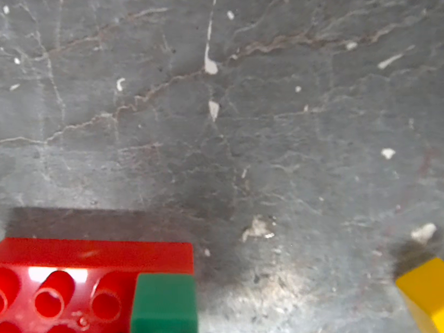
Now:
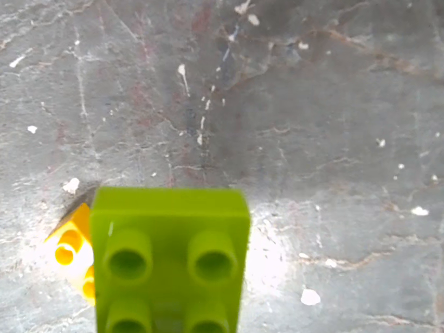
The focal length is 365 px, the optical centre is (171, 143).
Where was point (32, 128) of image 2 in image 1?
[388, 152]
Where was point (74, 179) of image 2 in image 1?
[430, 225]
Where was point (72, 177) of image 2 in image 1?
[428, 221]
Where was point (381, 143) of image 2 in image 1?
out of view
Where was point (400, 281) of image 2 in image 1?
out of view
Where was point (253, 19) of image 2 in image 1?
out of view
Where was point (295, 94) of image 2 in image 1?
out of view
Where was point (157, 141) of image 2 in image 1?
out of view
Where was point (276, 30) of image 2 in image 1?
out of view
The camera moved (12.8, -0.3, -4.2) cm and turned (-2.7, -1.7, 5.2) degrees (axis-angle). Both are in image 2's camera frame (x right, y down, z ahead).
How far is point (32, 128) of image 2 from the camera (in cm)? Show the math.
Match in image 1: (388, 152)
Lens distortion: small
With the camera's turn undone = (388, 152) rotated by (2.7, 1.7, -5.2) degrees = (402, 114)
Shift in x = 402 - 32 = 370 px
Pixels from centre = 402 - 171 = 231 px
Depth = (focal length * move right - pixels from centre * move ahead) / shift = (365 * 12.8 - 231 * (-4.2)) / 370 = (4672 - (-970.2)) / 370 = 5642.2 / 370 = 15.2 cm
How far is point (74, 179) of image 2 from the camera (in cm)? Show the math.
Match in image 1: (430, 225)
Lens distortion: small, but non-square pixels can throw off triangulation
Depth ~ 15.5 cm
